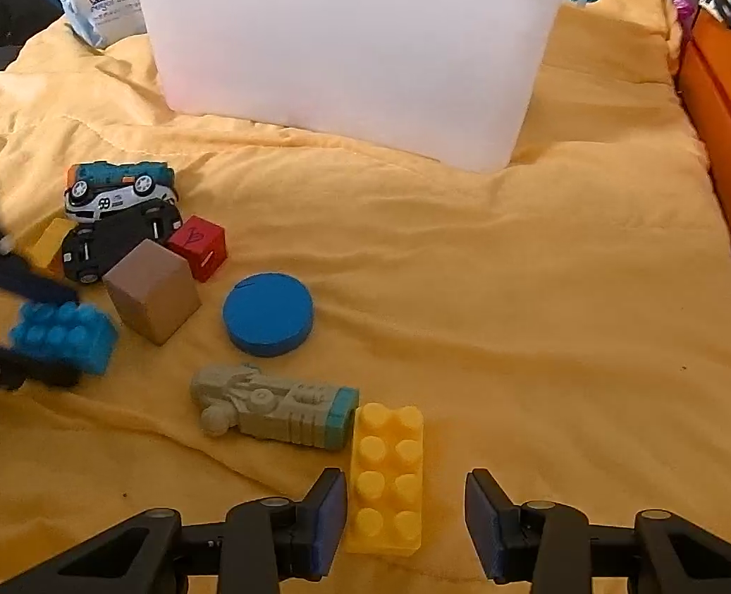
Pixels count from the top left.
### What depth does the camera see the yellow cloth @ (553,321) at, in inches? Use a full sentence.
From the lens, the yellow cloth @ (553,321) is about 8.5 in away.

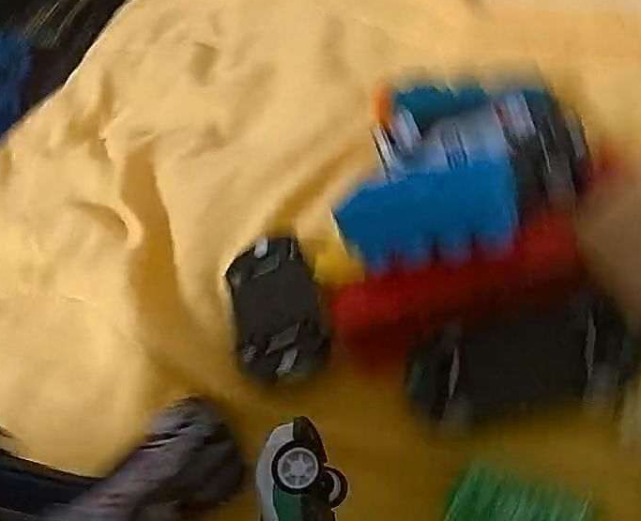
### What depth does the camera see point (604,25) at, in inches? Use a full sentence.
From the lens, point (604,25) is about 10.2 in away.

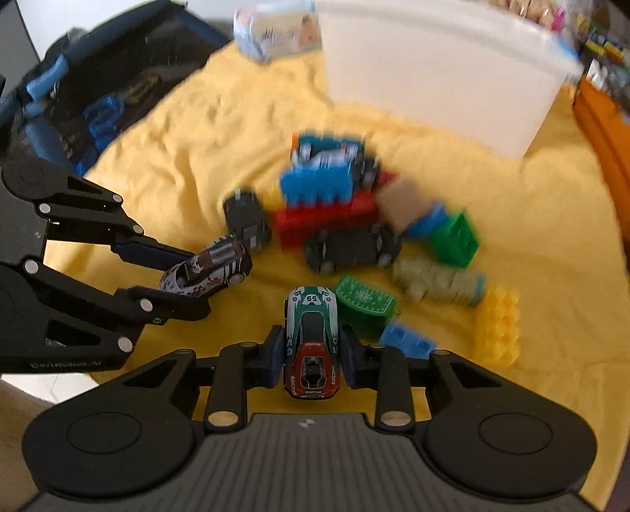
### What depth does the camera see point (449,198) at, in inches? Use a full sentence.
From the lens, point (449,198) is about 8.6 in away.

